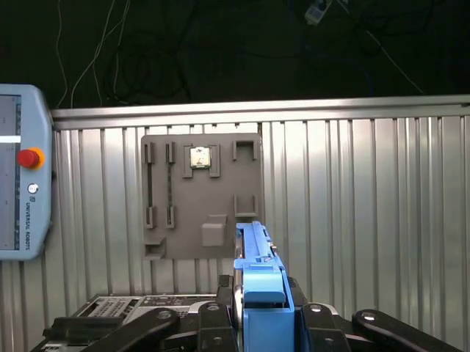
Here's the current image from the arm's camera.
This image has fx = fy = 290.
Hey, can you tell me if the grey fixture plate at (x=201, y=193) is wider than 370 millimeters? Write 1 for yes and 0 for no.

0

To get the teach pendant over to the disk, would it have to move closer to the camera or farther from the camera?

Closer.

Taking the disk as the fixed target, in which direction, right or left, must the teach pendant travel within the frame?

Right.

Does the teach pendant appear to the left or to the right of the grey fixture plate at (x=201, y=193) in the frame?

Left.

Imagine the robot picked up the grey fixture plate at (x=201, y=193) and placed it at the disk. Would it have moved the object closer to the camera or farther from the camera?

Closer.

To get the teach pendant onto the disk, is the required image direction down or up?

Down.

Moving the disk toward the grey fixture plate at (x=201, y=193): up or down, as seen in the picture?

Up.

